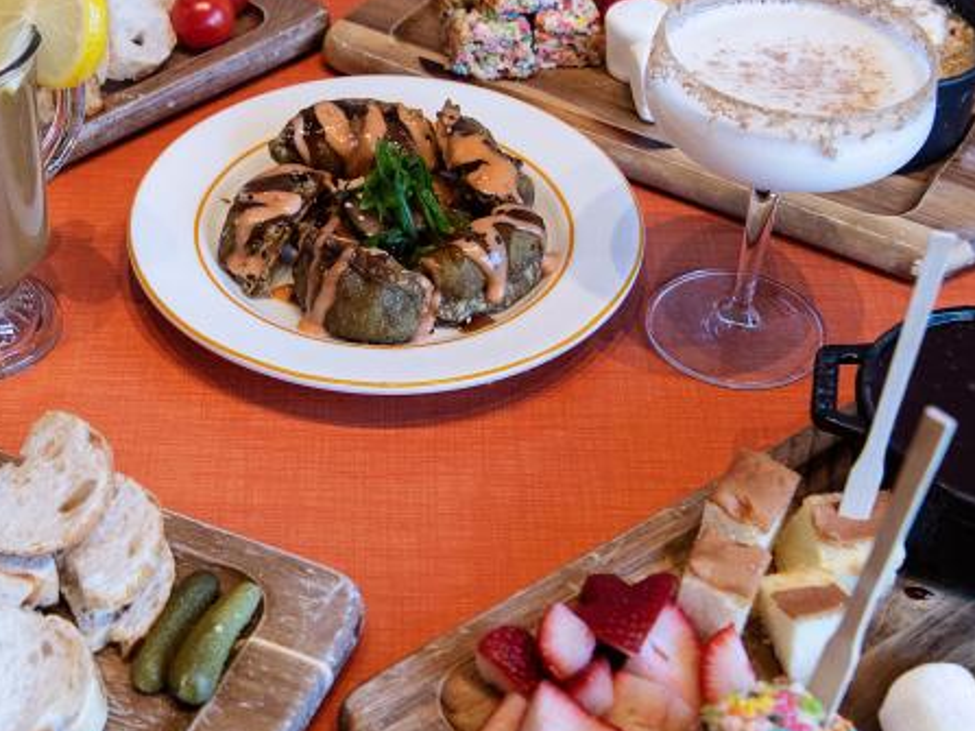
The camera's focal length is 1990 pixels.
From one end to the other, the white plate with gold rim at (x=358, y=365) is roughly 21.7 cm.
